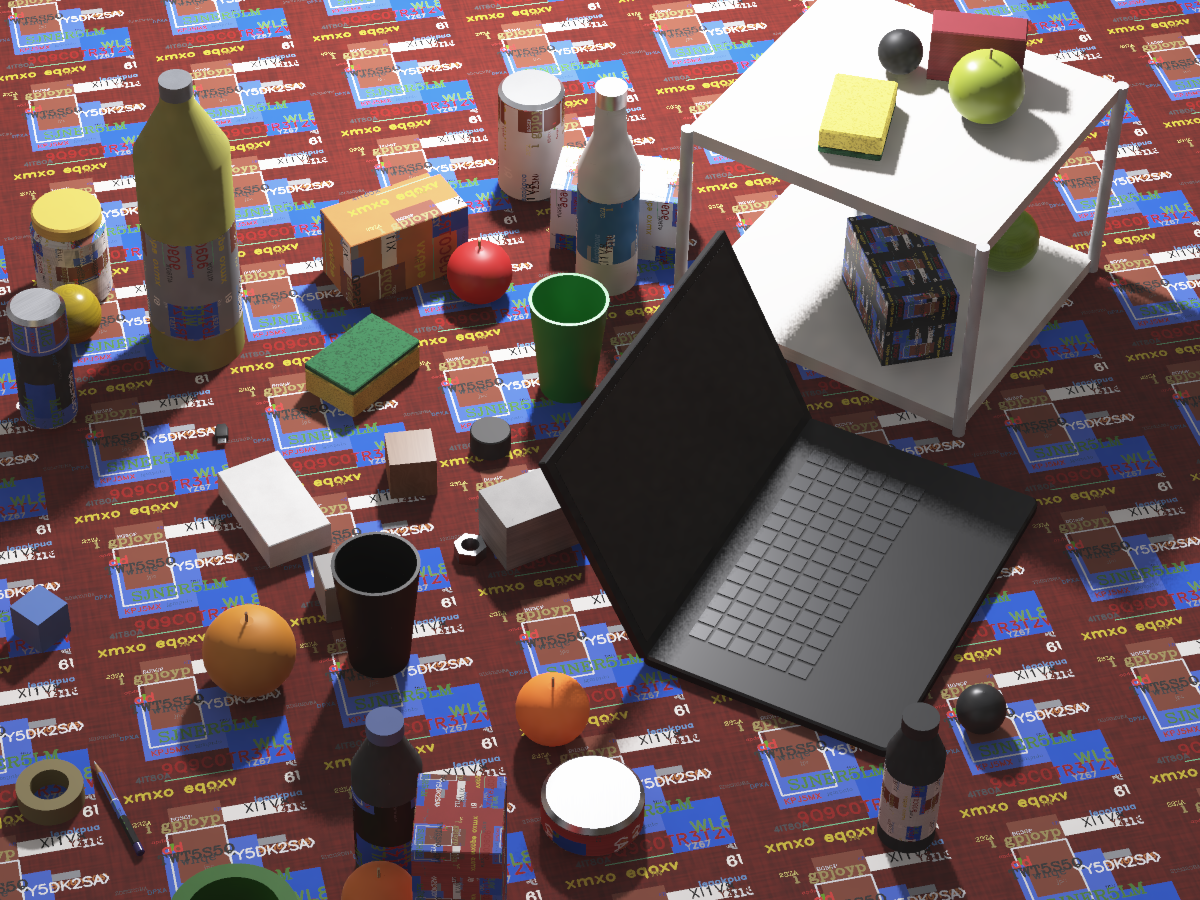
### If I'm looking through this camera, how far away is the plug at pixel x=221, y=434? Tell me briefly.
Somewhere near 9.6 ft.

### camera to the sponge at pixel x=857, y=117 distance pls
Tell me briefly.
About 9.5 ft from the camera.

### Report the depth value at the point at x=1070, y=169. Tell me briefly.
It's roughly 10.6 ft from the lens.

### Estimate how far from the lens the block at pixel x=410, y=463 is. Tell me briefly.
I'd estimate 9.3 ft.

